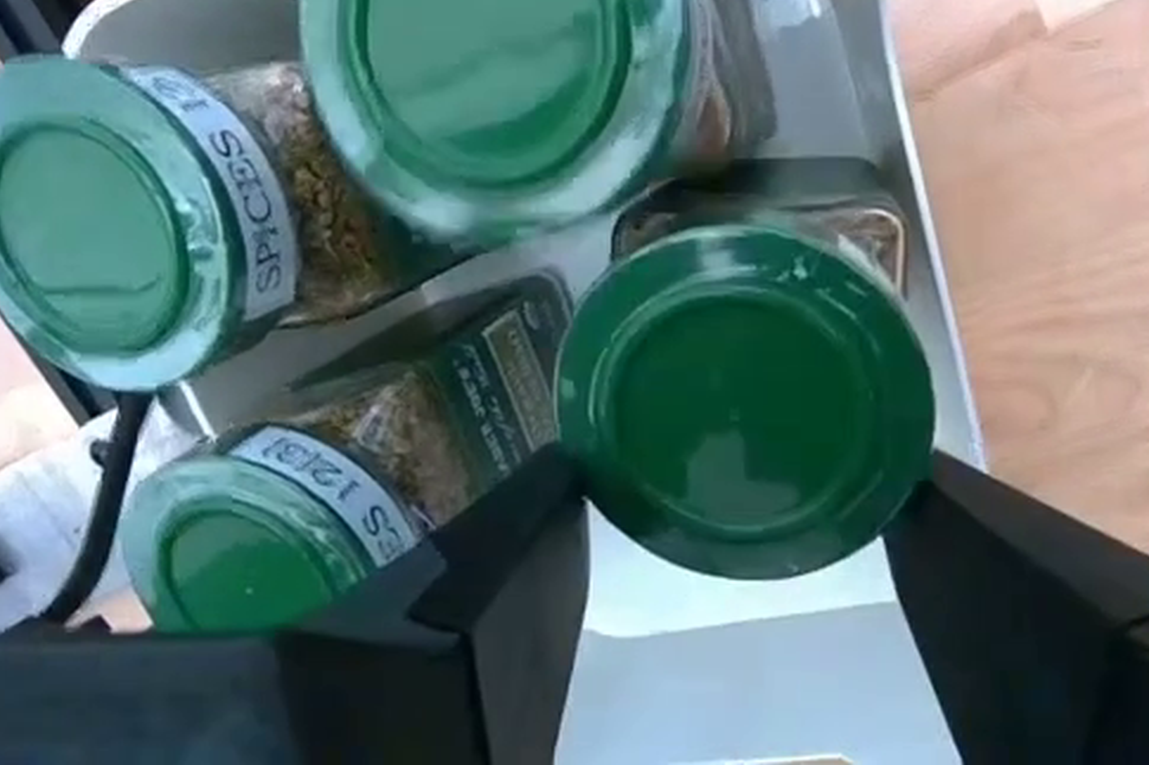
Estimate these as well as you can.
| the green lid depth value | 3.6 in |
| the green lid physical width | 1.6 in |
